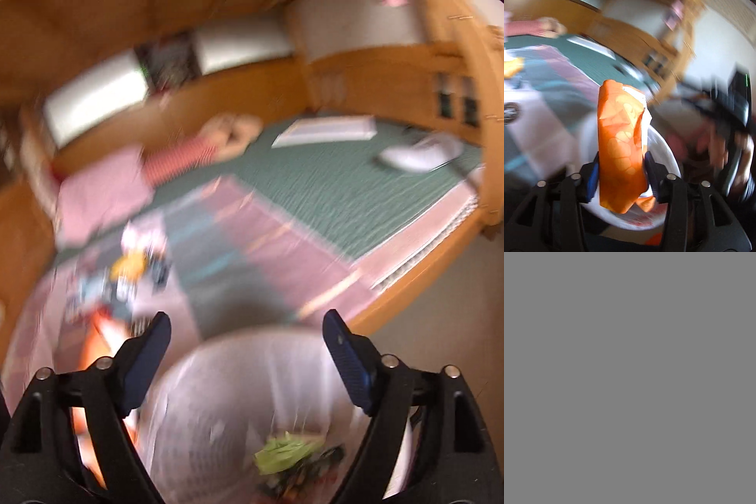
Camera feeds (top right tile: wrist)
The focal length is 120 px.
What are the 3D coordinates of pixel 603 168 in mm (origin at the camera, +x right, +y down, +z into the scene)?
(-23, 37, 98)

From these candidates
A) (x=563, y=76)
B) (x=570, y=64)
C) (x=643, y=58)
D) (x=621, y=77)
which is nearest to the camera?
(x=563, y=76)

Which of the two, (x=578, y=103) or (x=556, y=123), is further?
(x=578, y=103)

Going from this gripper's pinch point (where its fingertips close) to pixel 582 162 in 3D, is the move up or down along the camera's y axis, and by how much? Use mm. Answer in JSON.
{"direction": "down", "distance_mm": 47}

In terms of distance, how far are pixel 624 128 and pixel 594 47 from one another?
1.28m

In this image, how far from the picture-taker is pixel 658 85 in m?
1.23

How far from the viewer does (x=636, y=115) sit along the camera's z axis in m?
0.12

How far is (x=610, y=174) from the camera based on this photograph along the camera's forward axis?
97 mm

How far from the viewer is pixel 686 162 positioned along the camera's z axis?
120.6 cm

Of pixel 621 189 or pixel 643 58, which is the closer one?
pixel 621 189

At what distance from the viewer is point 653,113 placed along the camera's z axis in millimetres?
1558

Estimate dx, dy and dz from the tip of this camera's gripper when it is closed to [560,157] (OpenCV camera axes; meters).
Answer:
(-0.140, 0.036, 0.086)

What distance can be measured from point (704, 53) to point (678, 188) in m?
1.48

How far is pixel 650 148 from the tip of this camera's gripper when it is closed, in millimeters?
250

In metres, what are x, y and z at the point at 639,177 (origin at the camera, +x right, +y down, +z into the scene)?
(0.010, 0.047, 0.101)

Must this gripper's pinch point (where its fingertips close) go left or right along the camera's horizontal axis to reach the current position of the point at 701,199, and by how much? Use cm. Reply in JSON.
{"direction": "right", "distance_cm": 5.4}

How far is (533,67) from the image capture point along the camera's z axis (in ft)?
1.06

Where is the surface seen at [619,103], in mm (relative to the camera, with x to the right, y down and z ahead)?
(-11, -22, 118)

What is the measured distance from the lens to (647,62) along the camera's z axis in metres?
1.24

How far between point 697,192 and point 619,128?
8.5cm

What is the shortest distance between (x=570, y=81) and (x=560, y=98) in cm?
12.5

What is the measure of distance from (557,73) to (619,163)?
0.48 meters

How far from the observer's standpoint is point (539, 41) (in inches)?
20.52

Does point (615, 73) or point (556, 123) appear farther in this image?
point (615, 73)

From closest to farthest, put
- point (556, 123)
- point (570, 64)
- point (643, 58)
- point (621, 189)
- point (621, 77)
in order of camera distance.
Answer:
point (621, 189) < point (556, 123) < point (570, 64) < point (621, 77) < point (643, 58)

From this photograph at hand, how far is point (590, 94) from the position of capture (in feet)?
1.39

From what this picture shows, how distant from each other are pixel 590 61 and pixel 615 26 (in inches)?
40.32
